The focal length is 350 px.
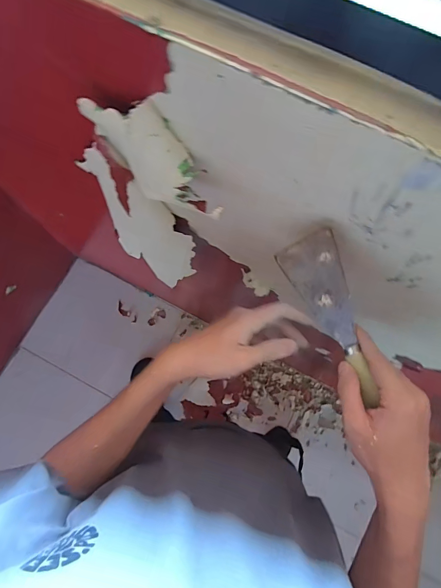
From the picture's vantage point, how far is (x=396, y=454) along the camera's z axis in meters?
0.308

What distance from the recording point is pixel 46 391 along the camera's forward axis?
5.057 feet

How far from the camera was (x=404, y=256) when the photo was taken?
1.158 feet

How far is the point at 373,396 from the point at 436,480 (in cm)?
147.4

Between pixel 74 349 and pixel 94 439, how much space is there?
1.287m

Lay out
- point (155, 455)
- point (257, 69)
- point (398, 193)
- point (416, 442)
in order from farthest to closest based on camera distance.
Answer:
1. point (155, 455)
2. point (416, 442)
3. point (398, 193)
4. point (257, 69)

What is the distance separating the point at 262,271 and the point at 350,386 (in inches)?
12.29

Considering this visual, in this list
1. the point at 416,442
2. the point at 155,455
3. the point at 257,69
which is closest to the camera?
the point at 257,69

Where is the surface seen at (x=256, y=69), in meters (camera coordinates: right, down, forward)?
(0.024, -0.150, 0.236)

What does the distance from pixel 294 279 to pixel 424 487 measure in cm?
22.7

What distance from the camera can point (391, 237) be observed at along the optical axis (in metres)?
0.334

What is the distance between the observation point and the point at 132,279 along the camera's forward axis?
5.097ft

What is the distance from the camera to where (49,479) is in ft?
1.069

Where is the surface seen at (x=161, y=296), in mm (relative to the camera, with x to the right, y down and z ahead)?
(-266, 10, 1581)

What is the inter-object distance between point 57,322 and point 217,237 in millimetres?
1198

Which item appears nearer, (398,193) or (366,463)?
(398,193)

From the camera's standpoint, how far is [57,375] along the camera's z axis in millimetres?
1552

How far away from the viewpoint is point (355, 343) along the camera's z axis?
348 mm

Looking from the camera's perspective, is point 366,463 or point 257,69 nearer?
point 257,69

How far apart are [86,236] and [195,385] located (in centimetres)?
86.2

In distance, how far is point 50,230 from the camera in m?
1.556

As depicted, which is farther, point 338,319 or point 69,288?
point 69,288

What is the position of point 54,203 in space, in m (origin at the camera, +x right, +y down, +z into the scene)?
(-0.729, -0.396, 1.547)
